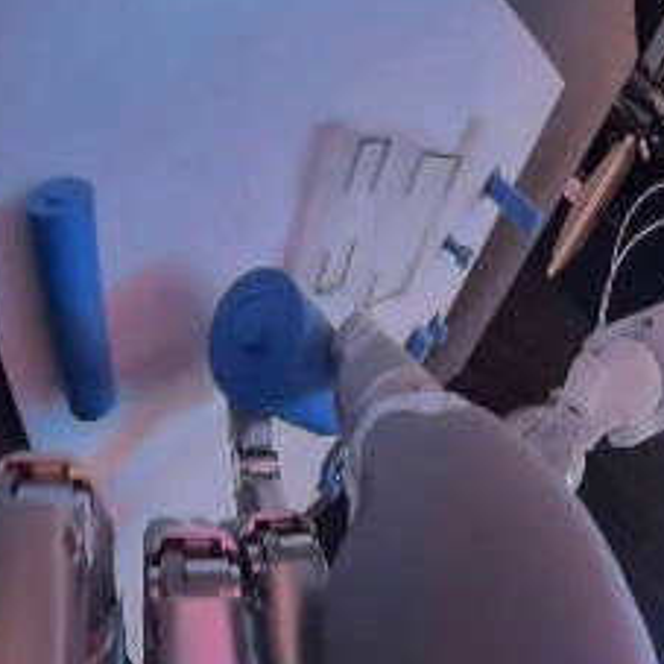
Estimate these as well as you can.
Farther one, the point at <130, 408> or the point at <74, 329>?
point at <130, 408>
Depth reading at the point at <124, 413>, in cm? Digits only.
12.6
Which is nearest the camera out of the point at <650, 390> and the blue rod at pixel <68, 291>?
blue rod at pixel <68, 291>
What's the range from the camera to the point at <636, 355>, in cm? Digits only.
32.7
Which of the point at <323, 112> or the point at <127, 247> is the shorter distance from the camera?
point at <127, 247>
